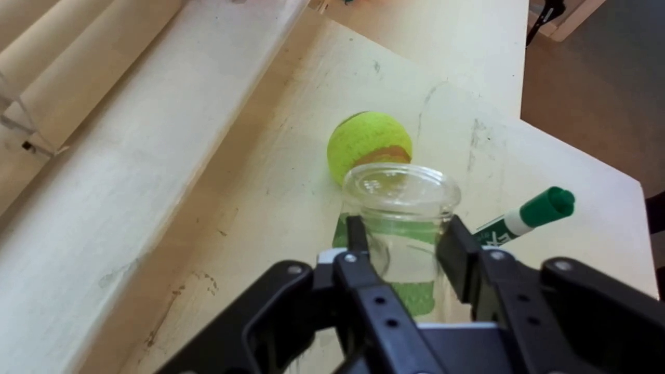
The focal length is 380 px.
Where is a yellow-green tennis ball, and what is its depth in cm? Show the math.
Location: (370, 139)
Edge pixels: (327, 155), (405, 131)
Apparent span = sqrt((405 - 327)**2 + (155 - 131)**2) = 82 px
Physical span ~ 5.9 cm
Distance from the camera = focal length * physical span / apparent span = 380 * 5.9 / 82 = 27.3 cm
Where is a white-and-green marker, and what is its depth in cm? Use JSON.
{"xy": [550, 206], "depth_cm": 20.8}
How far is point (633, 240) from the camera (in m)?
0.39
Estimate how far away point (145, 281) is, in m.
0.23
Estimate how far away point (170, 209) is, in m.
0.18
